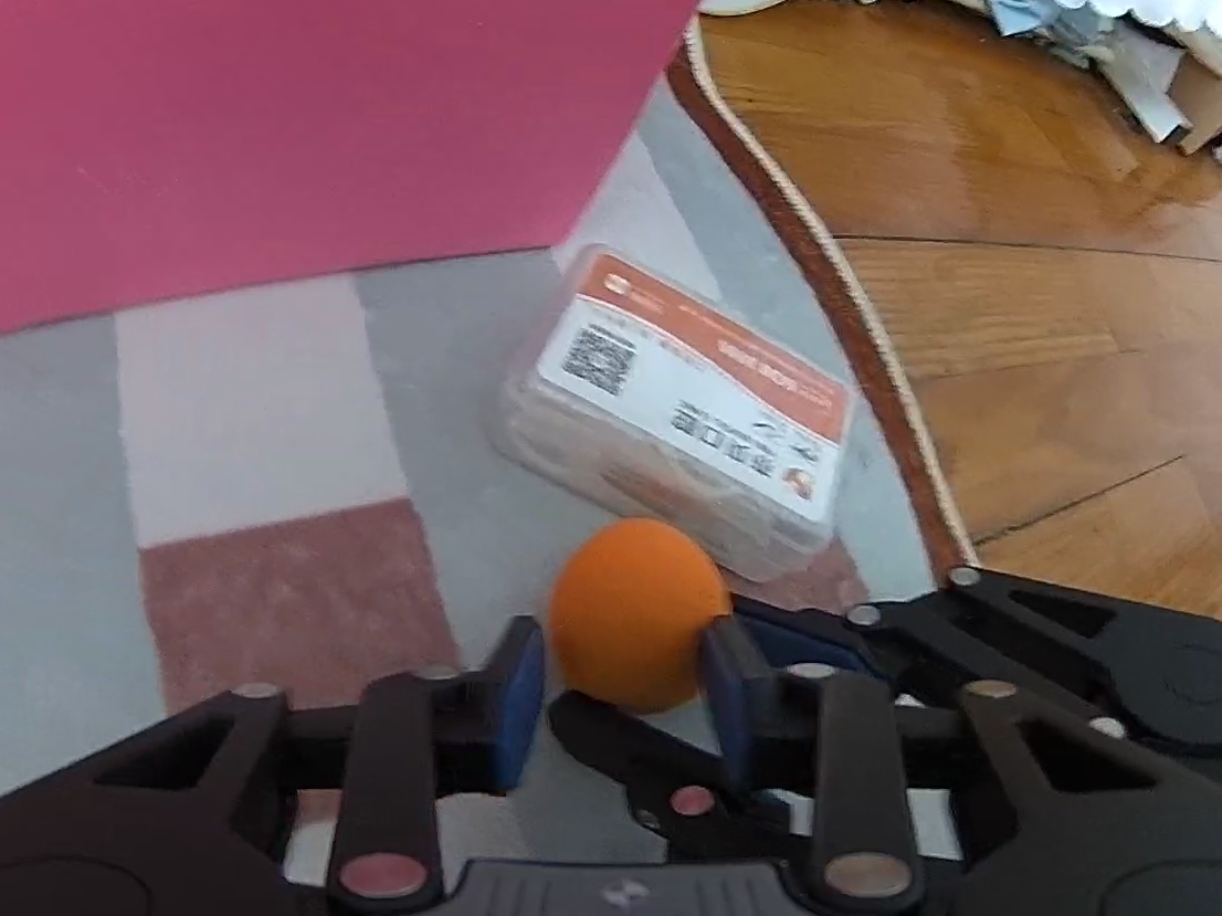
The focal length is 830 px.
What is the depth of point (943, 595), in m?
0.176
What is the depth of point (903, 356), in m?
0.298
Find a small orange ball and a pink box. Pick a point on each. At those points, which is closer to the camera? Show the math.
Small orange ball: at (633, 598), depth ≈ 15.2 cm
Pink box: at (19, 144), depth ≈ 12.4 cm
Comparison: 12.4 < 15.2
Closer: pink box
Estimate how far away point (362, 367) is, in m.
0.206
